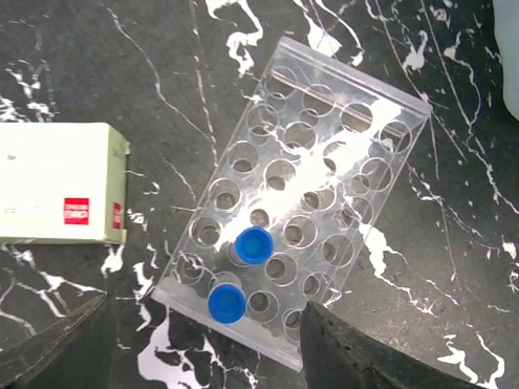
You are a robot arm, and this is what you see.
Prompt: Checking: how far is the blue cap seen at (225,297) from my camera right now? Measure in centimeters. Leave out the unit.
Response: 15.2

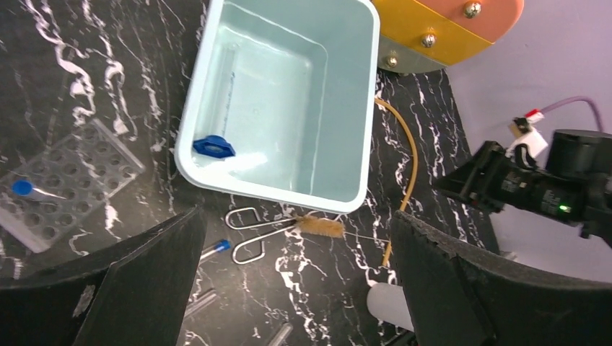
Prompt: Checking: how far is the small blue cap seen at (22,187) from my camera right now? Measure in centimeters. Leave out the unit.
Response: 26.4

